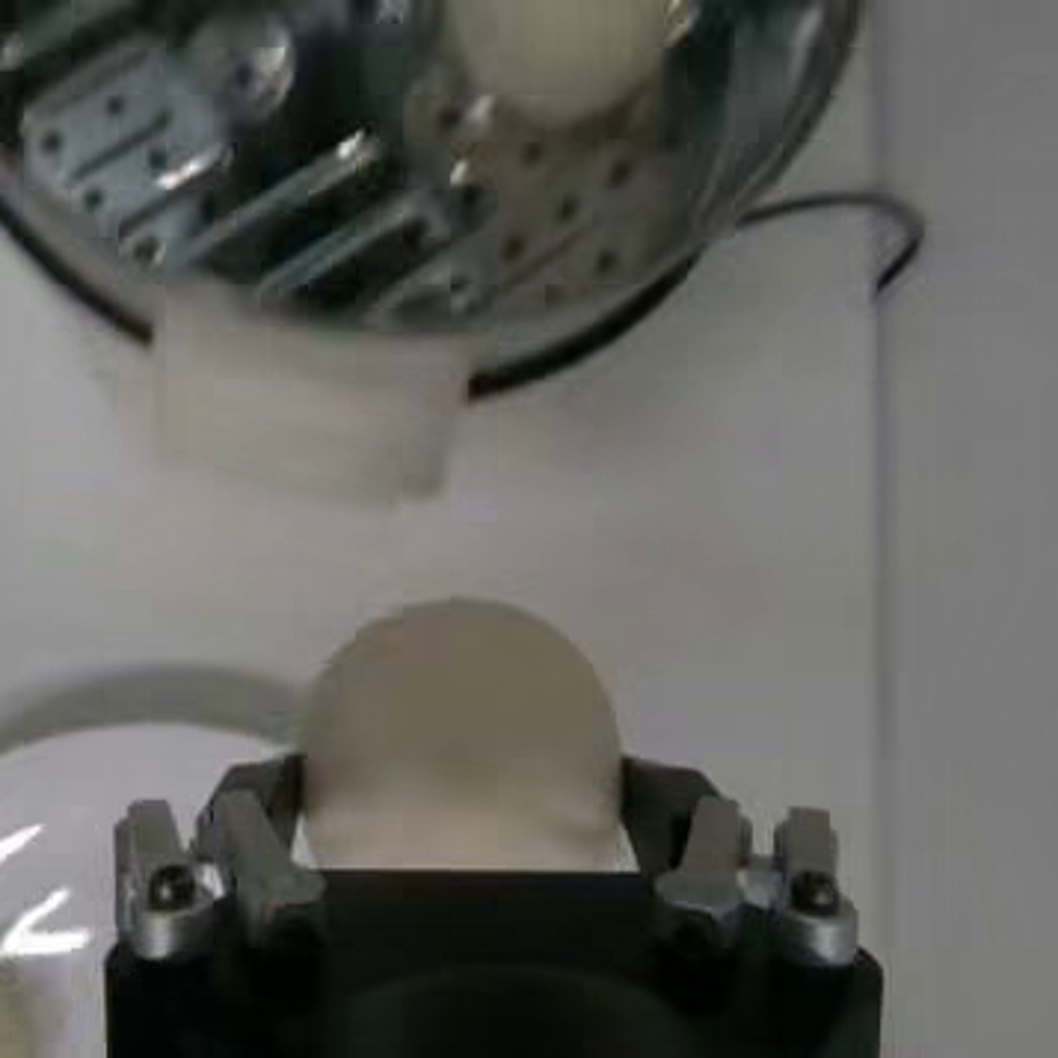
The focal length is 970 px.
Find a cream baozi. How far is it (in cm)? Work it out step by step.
Pixel: (460, 718)
Opposite edges: (300, 734), (617, 734)
Apparent span = 617 − 300 = 317 px
True span ≈ 7.5 cm
Distance from the camera = focal length × true span ÷ apparent span = 970 × 7.5 ÷ 317 = 22.9 cm
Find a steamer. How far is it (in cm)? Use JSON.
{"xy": [348, 122], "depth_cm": 33.2}
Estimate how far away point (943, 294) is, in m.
0.474
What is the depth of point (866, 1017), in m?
0.140
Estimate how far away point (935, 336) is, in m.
0.477
